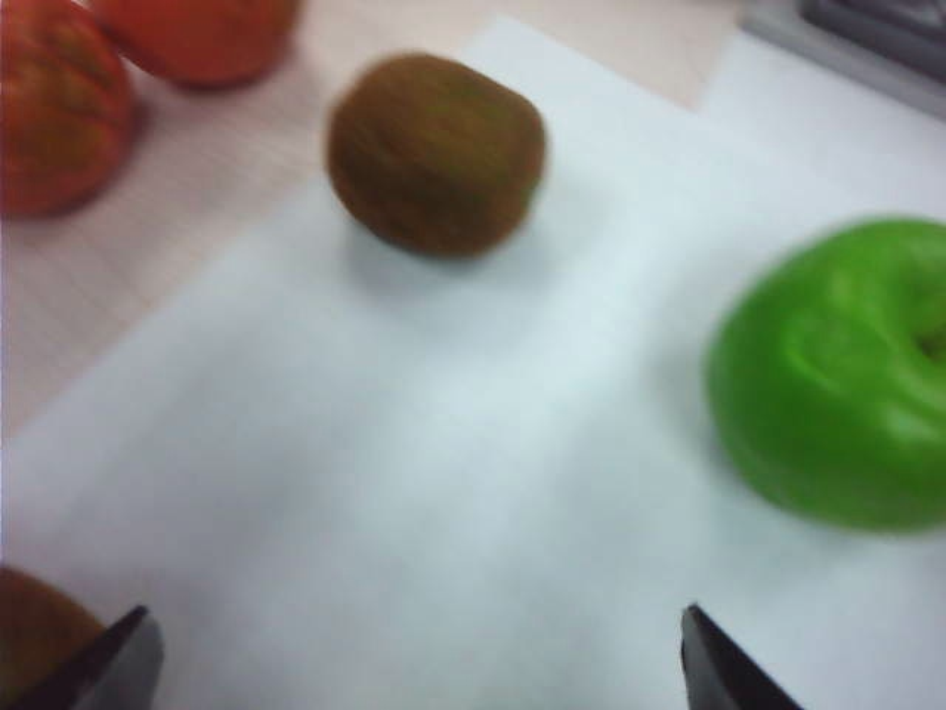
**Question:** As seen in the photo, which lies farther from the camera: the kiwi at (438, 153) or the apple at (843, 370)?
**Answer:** the kiwi

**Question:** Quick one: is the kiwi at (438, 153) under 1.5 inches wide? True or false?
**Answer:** false

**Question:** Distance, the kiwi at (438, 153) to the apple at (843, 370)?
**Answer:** 4.6 inches

